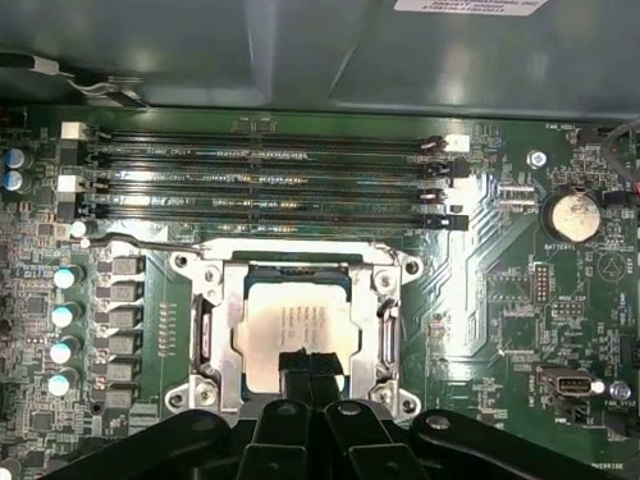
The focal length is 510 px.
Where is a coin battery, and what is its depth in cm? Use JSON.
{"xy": [572, 215], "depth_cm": 20.7}
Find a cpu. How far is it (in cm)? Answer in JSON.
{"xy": [298, 325], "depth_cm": 20.0}
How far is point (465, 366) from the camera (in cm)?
20.8
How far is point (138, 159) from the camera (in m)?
0.209
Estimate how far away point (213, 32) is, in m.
0.137
